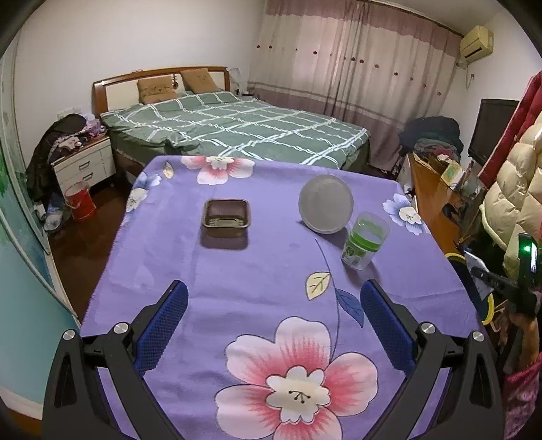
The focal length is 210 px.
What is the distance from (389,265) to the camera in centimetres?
30.5

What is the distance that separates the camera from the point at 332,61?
2311 millimetres

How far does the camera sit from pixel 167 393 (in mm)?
134

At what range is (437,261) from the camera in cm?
32.4

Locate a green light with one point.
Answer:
(526,249)

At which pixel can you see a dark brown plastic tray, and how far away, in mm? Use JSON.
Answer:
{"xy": [226, 218], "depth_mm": 345}

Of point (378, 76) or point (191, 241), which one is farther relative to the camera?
point (378, 76)

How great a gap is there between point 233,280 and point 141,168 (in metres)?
1.431

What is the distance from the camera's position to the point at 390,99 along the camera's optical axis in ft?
7.180

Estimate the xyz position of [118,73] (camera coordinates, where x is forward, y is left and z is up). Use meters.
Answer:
(1.333, 1.524, 1.484)

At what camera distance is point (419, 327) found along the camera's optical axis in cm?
6.2

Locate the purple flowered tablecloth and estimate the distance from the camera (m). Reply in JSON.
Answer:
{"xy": [259, 273], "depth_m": 0.269}

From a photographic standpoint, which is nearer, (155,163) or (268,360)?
(268,360)

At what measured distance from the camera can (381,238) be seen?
10.17 inches

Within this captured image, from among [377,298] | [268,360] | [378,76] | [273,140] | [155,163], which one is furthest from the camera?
[378,76]

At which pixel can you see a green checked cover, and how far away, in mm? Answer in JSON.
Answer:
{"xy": [235, 128], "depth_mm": 1338}

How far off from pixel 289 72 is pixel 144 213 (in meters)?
3.290

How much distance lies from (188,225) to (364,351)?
304mm

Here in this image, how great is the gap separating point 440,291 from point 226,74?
10.849ft

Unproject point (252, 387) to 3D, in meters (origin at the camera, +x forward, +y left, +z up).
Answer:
(0.156, 0.018, -0.159)

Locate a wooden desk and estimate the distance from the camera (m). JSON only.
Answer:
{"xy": [432, 201], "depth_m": 0.964}

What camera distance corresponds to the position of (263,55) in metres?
2.681

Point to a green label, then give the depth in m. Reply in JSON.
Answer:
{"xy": [364, 239], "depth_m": 0.264}
